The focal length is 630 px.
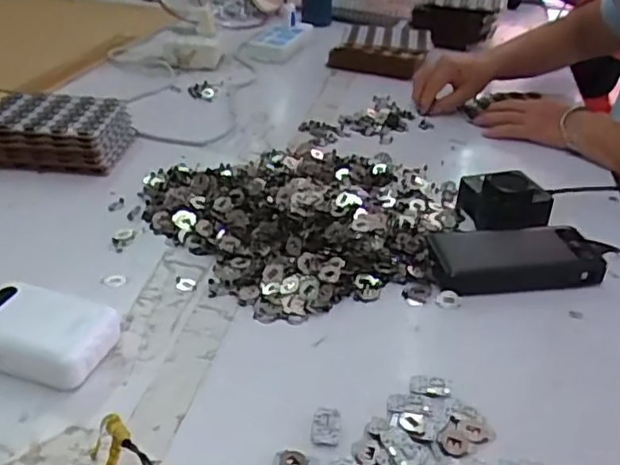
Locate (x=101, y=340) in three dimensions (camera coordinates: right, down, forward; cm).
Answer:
(-15.5, 8.0, 47.2)

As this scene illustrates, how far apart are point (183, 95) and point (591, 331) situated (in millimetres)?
671

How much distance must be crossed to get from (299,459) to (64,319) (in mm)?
200

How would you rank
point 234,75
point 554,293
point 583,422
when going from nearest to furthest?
point 583,422 → point 554,293 → point 234,75

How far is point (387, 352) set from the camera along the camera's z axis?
50.1cm

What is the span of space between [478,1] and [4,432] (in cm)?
117.5

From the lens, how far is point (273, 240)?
59.8 cm

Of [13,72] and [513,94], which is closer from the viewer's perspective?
[513,94]

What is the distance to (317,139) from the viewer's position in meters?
0.845

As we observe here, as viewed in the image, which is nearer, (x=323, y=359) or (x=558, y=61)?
(x=323, y=359)

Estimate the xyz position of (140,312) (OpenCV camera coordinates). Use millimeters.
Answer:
(-143, 67, 536)

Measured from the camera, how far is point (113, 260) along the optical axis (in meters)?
0.602

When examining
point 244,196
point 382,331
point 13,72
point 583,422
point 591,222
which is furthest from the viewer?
point 13,72

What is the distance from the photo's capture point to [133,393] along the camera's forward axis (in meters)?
0.461

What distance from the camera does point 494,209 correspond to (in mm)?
650

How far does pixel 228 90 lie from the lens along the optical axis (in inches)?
38.88

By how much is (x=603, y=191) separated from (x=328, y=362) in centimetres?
43.0

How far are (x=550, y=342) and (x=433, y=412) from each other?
0.146 m

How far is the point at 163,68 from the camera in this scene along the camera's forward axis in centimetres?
104.8

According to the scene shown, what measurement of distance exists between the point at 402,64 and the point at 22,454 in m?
0.878

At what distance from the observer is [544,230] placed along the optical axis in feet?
2.062

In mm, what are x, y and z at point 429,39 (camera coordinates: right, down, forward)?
(235, -378, 1235)

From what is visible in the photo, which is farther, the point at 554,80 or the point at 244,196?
the point at 554,80
